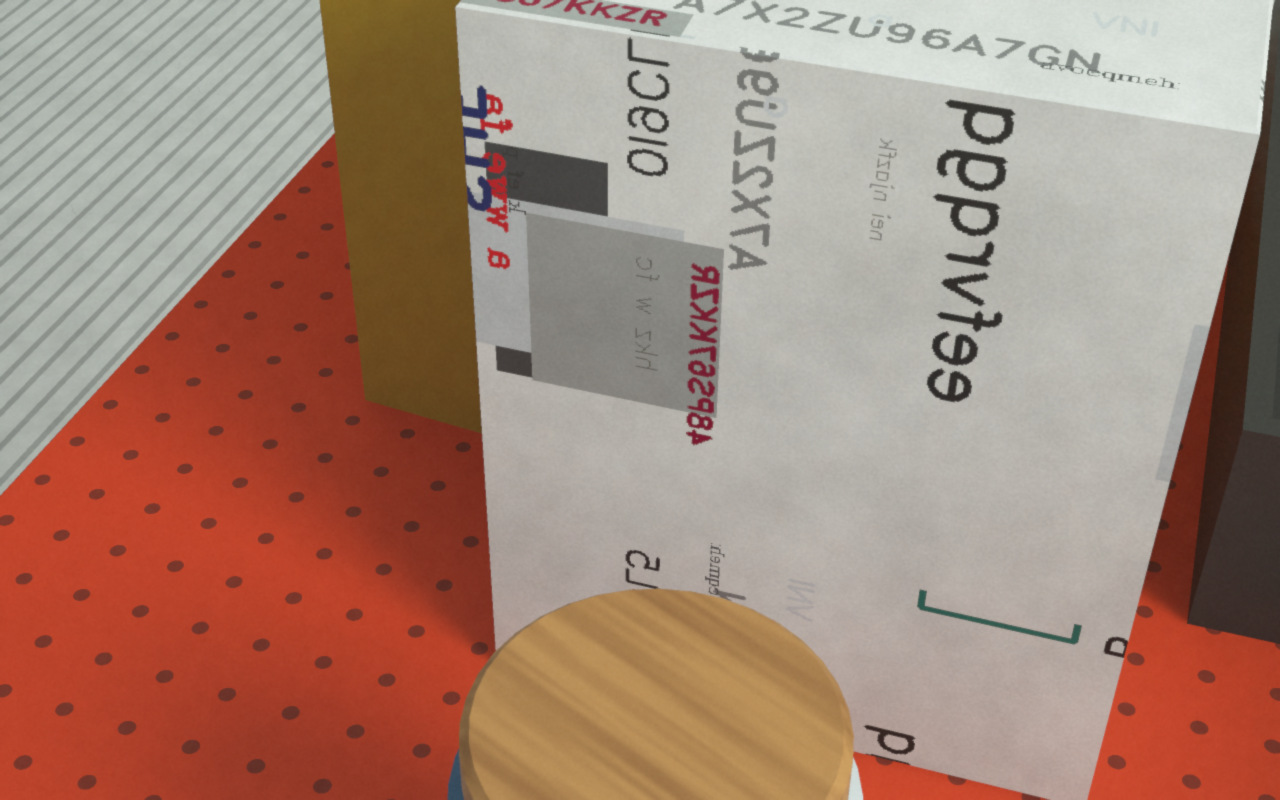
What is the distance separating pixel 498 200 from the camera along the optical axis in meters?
0.416

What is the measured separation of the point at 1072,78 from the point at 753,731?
14.5 cm

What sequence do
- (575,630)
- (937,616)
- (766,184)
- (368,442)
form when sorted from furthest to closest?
(368,442), (937,616), (766,184), (575,630)

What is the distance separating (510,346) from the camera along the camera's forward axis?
44.3cm

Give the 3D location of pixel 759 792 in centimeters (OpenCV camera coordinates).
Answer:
(2.2, 7.1, 32.8)

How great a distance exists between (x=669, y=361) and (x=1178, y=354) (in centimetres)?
11.6

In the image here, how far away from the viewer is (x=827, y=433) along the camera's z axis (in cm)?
42.9

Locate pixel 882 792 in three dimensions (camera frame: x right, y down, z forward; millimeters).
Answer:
(65, 105, 486)

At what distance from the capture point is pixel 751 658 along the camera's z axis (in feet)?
1.160

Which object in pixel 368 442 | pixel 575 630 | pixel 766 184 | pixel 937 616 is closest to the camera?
pixel 575 630

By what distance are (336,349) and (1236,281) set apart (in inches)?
12.18

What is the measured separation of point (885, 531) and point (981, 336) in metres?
0.065

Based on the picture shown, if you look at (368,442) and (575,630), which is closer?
(575,630)

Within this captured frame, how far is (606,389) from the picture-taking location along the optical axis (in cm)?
44.2

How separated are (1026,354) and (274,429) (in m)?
0.288

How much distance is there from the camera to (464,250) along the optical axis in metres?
0.553

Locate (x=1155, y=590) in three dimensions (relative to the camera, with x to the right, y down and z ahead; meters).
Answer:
(0.155, 0.057, 0.545)

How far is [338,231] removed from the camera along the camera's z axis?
0.688 m

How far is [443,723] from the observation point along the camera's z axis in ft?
1.651

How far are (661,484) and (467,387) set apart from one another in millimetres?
148

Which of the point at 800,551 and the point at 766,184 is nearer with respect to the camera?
the point at 766,184

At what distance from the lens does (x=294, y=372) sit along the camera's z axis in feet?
2.042
